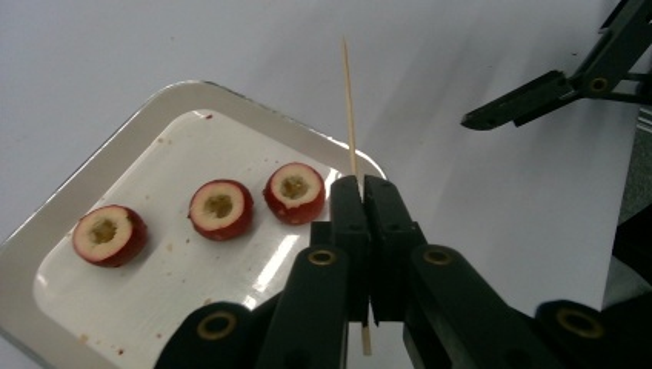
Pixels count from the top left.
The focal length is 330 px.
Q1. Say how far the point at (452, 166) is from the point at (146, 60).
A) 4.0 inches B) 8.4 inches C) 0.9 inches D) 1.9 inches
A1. B

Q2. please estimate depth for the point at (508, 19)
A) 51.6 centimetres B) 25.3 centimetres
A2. B

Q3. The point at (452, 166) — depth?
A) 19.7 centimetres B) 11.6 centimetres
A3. A

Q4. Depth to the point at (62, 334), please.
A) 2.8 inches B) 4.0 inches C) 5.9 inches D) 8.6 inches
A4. C

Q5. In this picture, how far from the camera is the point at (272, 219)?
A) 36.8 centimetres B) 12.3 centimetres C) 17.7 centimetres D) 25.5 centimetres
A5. C

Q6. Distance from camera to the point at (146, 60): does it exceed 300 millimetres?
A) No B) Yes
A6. A

